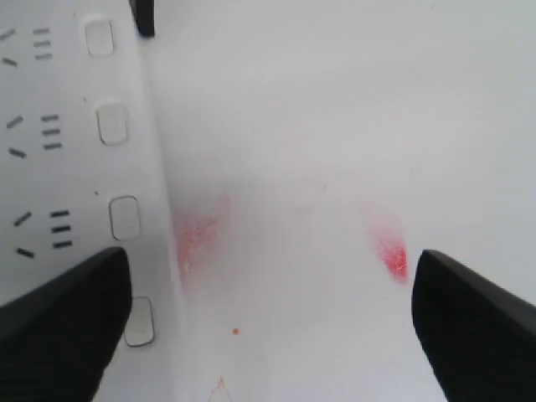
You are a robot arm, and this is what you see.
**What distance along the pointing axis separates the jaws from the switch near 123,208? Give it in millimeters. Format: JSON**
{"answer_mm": 61}

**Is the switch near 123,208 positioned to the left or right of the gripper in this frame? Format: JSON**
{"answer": "left"}

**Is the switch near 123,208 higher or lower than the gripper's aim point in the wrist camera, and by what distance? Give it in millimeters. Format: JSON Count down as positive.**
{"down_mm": -2}

